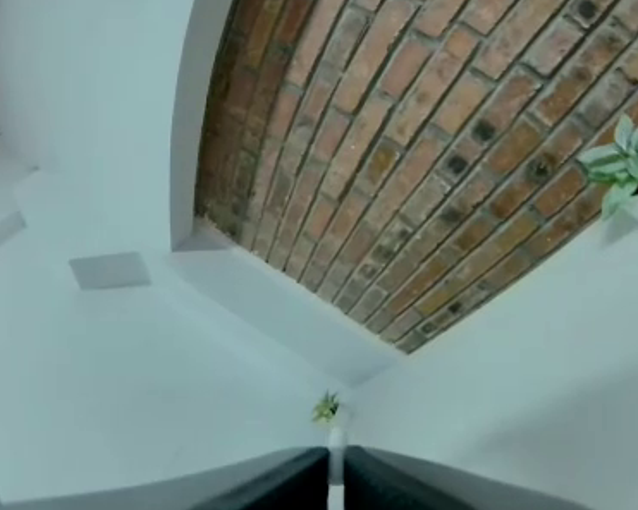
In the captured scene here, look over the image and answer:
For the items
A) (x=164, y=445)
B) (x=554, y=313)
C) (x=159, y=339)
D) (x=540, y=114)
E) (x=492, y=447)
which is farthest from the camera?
(x=159, y=339)

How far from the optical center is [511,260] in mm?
470

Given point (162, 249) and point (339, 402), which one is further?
point (162, 249)

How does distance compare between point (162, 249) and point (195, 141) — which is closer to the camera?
point (195, 141)

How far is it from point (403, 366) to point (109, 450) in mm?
723

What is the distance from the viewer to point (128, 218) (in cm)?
71.1

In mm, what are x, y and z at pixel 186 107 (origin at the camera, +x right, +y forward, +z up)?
(-270, 503, 315)

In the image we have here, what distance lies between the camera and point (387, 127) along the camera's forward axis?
0.475 meters

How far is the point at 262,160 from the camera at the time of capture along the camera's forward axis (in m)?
0.626

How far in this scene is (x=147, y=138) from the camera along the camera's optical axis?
533 mm

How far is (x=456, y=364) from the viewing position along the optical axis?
12.29 inches

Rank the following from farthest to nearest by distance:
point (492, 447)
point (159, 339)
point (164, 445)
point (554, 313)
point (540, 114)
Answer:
point (159, 339) → point (164, 445) → point (540, 114) → point (554, 313) → point (492, 447)

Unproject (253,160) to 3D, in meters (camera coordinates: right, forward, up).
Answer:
(-0.157, 0.635, 0.232)

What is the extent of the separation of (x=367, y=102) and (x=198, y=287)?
0.590 m

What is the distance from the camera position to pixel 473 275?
1.728ft

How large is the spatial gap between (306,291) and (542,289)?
61.5 cm

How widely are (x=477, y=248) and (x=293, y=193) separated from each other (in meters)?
0.431

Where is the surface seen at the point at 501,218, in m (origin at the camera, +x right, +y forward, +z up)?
(0.348, 0.448, 0.085)

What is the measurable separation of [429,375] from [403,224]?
1.052 feet

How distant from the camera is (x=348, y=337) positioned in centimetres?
73.0

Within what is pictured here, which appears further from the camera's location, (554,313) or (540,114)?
(540,114)

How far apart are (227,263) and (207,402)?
1.319 feet

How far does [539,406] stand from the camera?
6.17 inches
